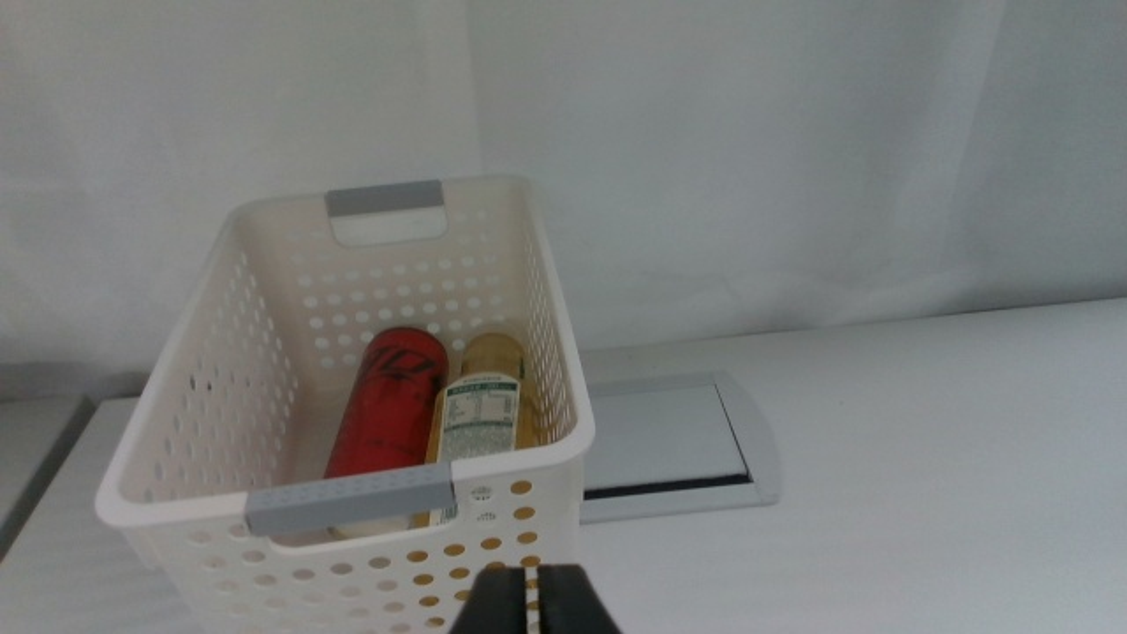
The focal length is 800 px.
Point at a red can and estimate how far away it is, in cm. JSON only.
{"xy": [400, 377], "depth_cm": 45.3}
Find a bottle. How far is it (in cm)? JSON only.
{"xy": [486, 412], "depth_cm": 41.5}
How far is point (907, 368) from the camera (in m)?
0.546
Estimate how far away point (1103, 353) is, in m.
0.531
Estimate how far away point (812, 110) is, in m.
0.497
